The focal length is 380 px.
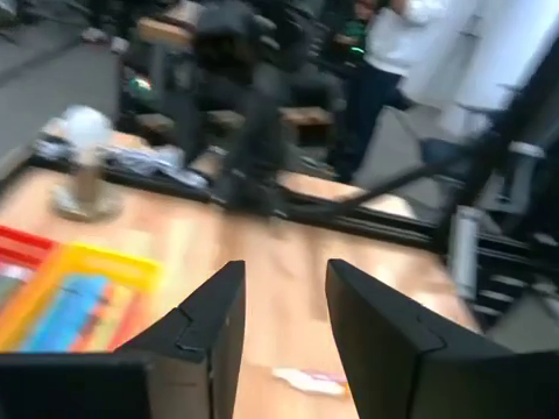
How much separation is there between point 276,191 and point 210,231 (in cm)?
14.9

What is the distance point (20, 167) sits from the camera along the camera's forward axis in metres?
0.56

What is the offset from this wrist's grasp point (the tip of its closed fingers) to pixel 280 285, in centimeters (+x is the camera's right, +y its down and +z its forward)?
(-0.3, 8.8, 42.5)

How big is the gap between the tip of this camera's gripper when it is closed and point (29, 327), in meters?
0.35

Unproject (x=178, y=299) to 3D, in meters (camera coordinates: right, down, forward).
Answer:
(-0.126, 0.113, 0.462)

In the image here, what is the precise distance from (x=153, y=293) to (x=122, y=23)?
3.87 m

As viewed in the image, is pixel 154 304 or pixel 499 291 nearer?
pixel 154 304

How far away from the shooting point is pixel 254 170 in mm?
628

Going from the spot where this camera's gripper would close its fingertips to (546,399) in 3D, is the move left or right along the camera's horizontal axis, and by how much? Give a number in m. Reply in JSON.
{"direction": "right", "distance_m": 0.024}

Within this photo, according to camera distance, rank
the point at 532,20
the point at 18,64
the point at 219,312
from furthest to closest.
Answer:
the point at 532,20 → the point at 18,64 → the point at 219,312

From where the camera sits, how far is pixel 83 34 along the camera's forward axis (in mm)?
3912

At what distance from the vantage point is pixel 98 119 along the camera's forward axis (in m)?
0.49

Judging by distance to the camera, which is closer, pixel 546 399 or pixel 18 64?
pixel 546 399

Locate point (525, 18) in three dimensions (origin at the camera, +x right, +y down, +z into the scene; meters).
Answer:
(2.143, -1.672, 3.424)

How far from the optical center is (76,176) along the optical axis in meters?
0.52

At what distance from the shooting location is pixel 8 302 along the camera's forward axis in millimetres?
369

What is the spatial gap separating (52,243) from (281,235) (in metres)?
0.34

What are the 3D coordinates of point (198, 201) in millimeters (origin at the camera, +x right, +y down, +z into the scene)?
(-141, -13, 644)

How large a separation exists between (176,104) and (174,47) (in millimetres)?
1602

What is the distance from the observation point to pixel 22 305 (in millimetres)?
334

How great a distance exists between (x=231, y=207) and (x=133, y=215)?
0.528 ft

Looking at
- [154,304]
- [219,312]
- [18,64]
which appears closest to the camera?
[219,312]

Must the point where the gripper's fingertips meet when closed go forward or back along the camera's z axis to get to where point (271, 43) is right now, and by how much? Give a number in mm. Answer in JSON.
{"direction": "forward", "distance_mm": 260}

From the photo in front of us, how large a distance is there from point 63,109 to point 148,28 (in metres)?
1.31

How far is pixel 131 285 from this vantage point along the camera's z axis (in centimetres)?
43.0

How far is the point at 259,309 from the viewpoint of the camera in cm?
48.8

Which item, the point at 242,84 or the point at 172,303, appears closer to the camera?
the point at 242,84
